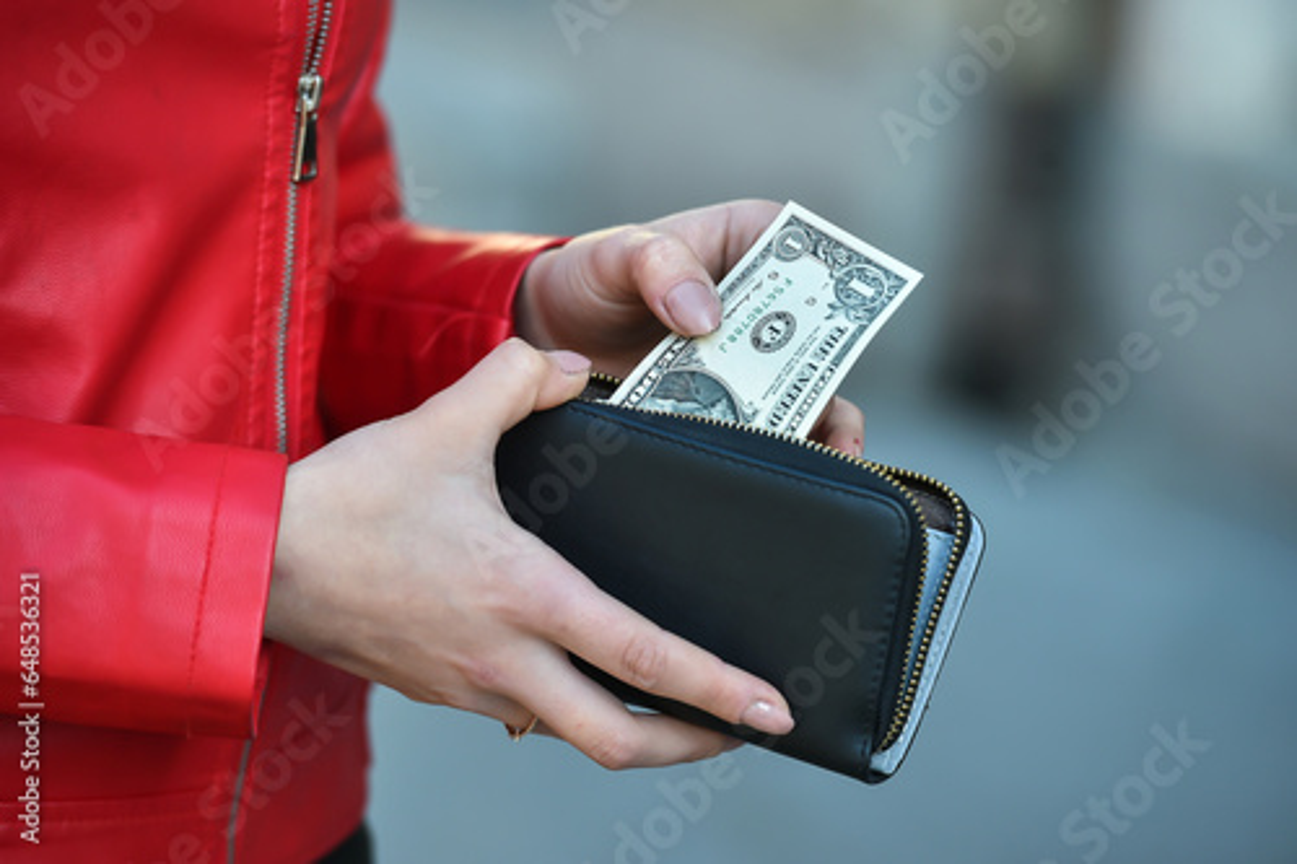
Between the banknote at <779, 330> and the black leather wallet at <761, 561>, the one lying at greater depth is the banknote.
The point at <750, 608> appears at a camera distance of 65.2 cm.
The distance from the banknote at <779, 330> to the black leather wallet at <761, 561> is 13.1 cm.
